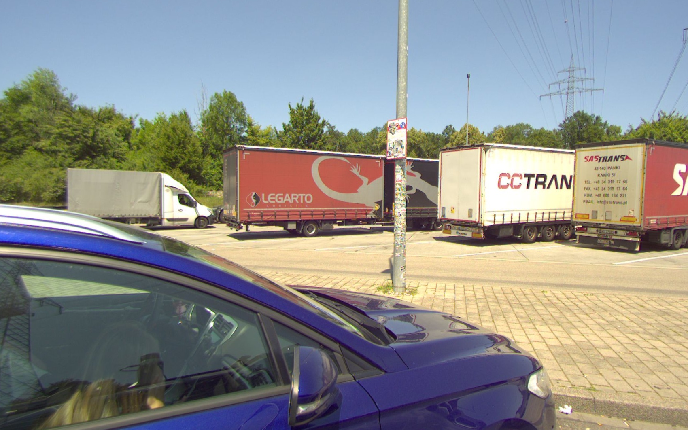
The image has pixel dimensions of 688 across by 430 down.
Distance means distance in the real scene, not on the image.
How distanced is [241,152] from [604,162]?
47.7 feet

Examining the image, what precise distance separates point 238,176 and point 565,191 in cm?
1501

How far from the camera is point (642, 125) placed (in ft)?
124

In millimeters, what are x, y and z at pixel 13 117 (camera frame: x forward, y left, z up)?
(42363, 34834, 9887)

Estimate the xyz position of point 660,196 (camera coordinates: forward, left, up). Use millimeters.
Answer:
(14937, -11963, 669)

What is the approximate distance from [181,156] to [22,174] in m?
11.7

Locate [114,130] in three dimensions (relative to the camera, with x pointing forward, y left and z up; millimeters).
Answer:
(41335, 23689, 8412)

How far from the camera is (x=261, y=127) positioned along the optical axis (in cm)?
4447

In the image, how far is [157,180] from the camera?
72.7 feet

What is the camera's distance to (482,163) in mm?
15771

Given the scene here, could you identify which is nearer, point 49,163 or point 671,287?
point 671,287

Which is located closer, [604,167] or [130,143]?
[604,167]

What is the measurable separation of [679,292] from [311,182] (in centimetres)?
1440

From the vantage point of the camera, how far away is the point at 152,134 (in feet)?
134

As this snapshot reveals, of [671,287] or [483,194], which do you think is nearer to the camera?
[671,287]

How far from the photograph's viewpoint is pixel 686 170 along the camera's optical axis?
15911mm

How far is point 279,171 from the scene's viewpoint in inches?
719

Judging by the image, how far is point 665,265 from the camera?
11.2 metres

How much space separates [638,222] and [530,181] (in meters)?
4.23

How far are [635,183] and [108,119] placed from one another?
47254 mm

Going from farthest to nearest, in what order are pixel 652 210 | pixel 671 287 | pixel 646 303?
1. pixel 652 210
2. pixel 671 287
3. pixel 646 303

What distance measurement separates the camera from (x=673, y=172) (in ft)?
50.5

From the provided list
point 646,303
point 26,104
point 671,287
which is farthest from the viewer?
point 26,104
